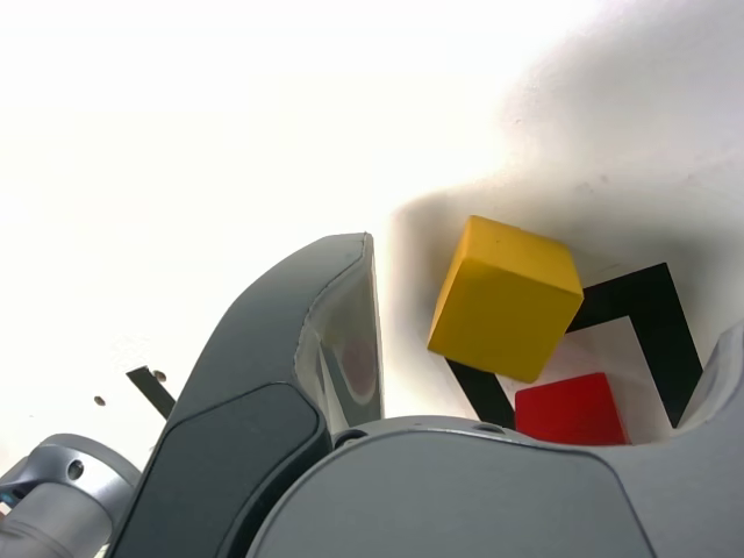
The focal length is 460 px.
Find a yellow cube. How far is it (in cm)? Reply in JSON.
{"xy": [506, 295], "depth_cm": 14.8}
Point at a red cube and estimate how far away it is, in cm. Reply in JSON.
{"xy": [570, 409], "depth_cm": 18.9}
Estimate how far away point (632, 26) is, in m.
0.138
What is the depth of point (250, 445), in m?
0.066
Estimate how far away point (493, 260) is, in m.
0.147
